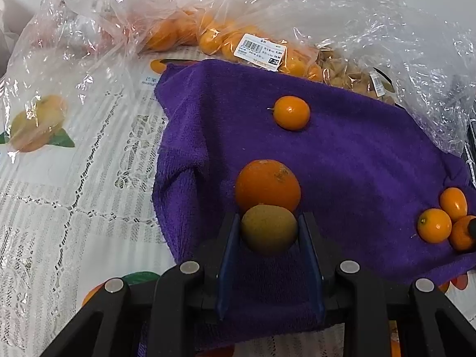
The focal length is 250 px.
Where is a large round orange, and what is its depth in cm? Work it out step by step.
Position in the image: (264, 180)
Edge pixels: (234, 186), (299, 185)
Apparent size = √((299 - 234)² + (186 - 185)²) = 65 px
True size ≈ 4.0 cm
Depth = focal length × true size / apparent size = 250 × 4.0 / 65 = 15.4 cm
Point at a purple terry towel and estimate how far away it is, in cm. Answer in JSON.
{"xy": [366, 169], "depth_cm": 23.6}
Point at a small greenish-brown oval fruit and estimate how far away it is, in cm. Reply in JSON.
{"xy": [268, 229], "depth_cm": 10.9}
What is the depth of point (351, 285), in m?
0.068
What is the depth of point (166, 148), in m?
0.127
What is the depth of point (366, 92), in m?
0.317
